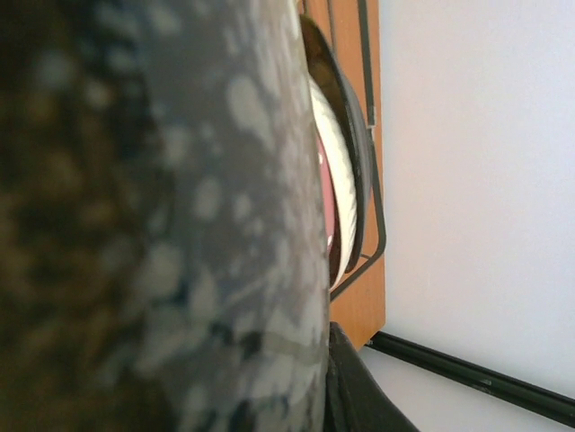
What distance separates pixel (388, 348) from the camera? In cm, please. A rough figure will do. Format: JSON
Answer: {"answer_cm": 70}
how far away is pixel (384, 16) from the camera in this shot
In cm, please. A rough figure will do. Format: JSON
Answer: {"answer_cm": 57}
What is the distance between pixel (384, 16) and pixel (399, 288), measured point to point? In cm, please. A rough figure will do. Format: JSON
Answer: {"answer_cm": 48}
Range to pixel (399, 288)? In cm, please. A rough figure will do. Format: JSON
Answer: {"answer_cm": 68}
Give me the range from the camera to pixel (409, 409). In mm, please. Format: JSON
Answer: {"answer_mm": 566}
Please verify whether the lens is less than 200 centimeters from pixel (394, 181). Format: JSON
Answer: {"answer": true}
